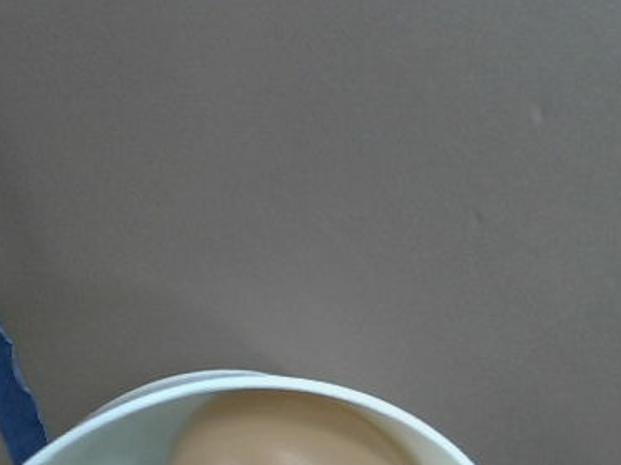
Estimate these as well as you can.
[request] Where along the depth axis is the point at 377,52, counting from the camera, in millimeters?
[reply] 185 mm
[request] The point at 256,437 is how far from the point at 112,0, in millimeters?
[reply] 100 mm
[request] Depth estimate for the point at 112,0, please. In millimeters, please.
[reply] 170 mm
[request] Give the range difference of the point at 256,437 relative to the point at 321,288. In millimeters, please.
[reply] -31 mm
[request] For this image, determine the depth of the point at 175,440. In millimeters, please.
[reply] 167 mm
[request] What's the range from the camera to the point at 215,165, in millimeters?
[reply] 179 mm
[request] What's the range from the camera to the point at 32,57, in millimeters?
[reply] 167 mm
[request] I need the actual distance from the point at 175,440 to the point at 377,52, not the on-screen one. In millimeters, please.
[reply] 101 mm
